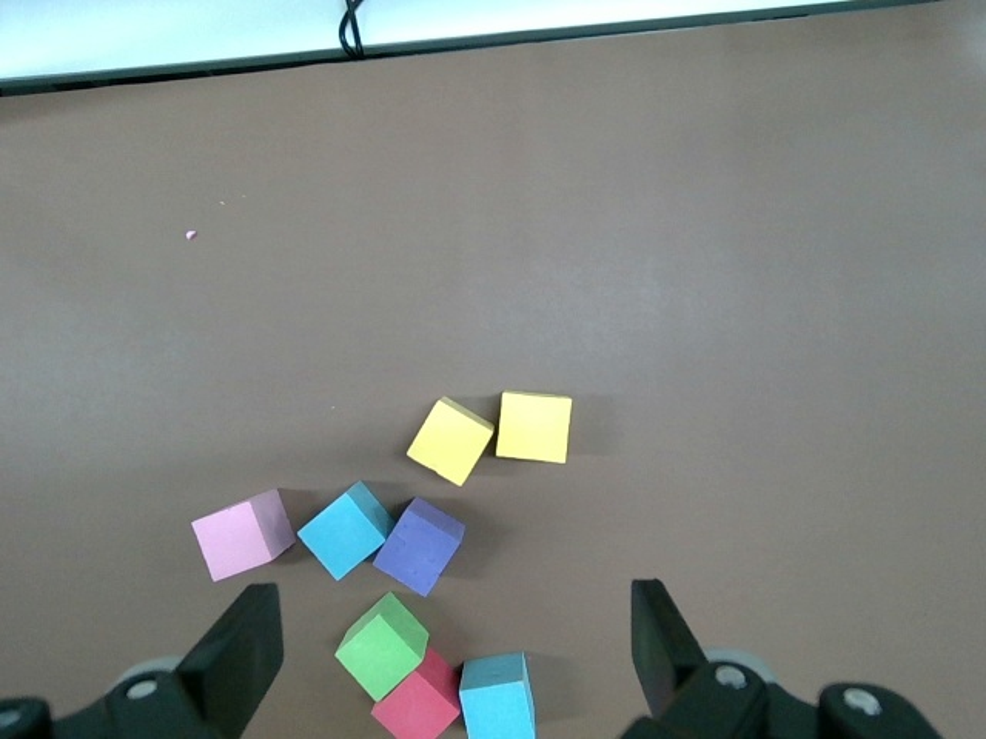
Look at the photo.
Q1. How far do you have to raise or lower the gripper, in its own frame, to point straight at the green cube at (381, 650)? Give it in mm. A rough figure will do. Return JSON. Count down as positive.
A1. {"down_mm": 242}

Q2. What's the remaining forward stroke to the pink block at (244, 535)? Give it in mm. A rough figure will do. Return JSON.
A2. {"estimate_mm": 368}

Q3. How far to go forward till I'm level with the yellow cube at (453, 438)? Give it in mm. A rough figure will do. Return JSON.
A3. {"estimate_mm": 377}

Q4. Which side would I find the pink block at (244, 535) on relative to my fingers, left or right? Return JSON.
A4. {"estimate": "left"}

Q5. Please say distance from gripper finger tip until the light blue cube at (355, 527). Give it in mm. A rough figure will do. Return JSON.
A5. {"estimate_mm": 411}

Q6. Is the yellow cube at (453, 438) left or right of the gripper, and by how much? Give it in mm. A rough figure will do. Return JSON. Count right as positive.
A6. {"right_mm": -25}

